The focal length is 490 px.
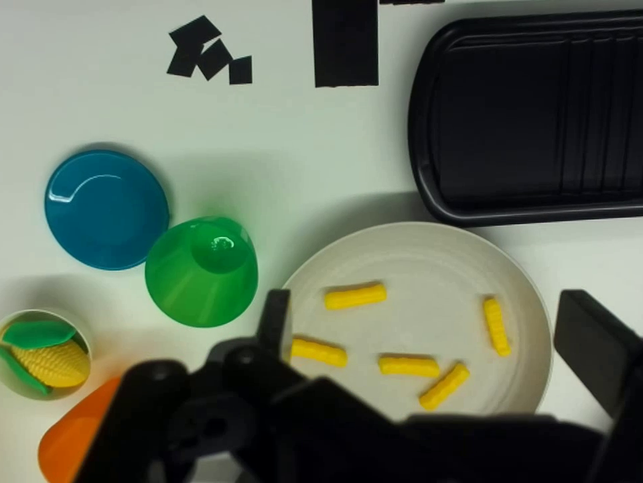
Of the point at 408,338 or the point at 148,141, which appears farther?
the point at 408,338

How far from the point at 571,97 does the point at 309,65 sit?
21.1cm

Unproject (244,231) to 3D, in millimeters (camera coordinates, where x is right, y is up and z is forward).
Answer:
(-61, 8, 393)

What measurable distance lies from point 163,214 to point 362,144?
17.3cm

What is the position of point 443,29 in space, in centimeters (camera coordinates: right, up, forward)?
(9.0, 15.5, 36.1)

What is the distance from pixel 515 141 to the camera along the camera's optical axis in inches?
15.76

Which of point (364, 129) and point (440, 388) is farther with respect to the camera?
point (440, 388)

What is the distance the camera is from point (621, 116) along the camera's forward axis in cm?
39.6

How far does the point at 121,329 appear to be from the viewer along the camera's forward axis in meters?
0.438

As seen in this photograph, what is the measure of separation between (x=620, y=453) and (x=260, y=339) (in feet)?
0.262

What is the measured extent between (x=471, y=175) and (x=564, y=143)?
0.079 m

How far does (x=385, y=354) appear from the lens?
0.442 meters

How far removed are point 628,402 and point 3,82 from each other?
447 millimetres

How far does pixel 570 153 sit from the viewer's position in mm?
403

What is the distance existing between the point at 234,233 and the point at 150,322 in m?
0.124

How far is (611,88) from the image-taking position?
0.390 metres

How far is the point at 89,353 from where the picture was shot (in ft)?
1.347

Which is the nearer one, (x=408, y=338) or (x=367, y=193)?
(x=367, y=193)

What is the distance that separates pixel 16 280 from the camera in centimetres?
42.4

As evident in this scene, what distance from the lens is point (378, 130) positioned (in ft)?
1.312

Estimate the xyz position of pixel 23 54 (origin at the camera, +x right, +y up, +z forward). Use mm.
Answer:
(-227, 142, 378)
